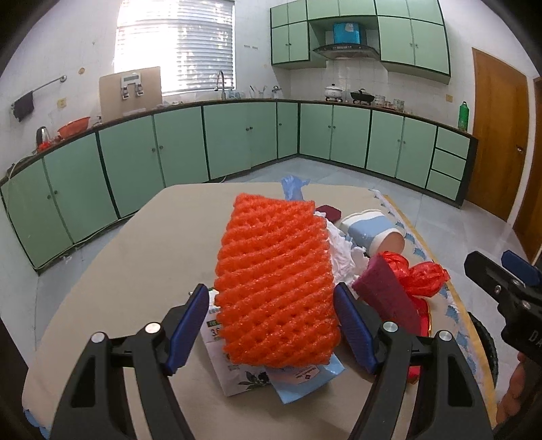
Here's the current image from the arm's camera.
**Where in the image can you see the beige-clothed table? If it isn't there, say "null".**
<135, 264>

